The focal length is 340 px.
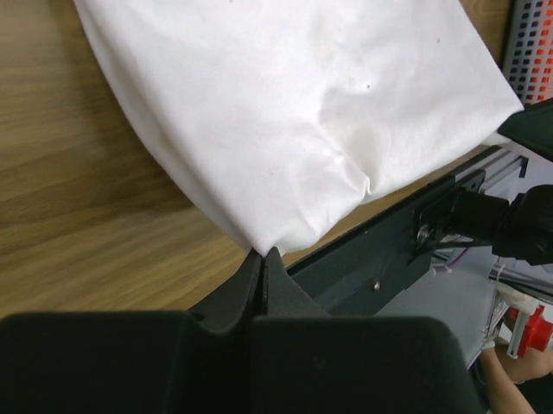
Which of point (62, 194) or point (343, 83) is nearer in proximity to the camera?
point (62, 194)

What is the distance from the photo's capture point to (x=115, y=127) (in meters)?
0.167

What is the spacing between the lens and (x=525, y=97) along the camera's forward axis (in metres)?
0.438

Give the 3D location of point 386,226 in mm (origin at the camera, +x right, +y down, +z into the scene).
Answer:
(118, 17, 371)

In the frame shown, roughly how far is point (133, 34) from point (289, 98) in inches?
3.39

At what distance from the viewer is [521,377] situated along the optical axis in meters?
1.309

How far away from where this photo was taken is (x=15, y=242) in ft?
0.499

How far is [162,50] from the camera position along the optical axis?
0.504 ft

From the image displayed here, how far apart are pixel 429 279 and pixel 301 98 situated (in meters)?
0.410

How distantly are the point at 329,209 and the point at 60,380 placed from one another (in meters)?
0.149

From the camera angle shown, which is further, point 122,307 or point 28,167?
point 122,307

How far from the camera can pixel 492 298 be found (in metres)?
0.821

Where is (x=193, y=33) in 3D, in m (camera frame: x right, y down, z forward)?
(-0.042, -0.087, 0.164)

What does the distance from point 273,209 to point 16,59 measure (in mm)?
121

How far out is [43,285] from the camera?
16.5 centimetres

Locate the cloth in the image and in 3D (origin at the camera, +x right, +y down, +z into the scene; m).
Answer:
(294, 112), at (0.009, -0.056, 0.193)

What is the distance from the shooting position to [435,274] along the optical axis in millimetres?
514

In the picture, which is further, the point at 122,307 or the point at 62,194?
the point at 122,307
